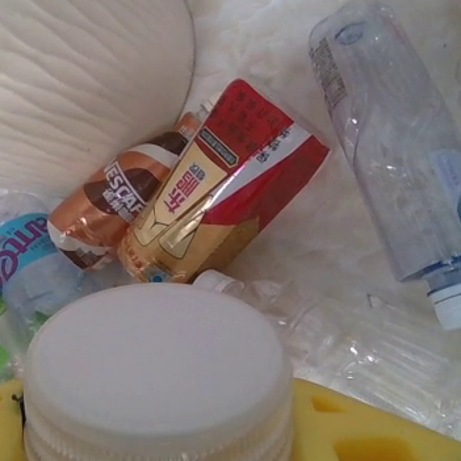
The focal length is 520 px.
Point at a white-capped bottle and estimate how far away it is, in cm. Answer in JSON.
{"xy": [158, 399], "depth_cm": 6.6}
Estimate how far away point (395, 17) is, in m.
0.32
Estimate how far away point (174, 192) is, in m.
0.32
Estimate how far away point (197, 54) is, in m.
0.41
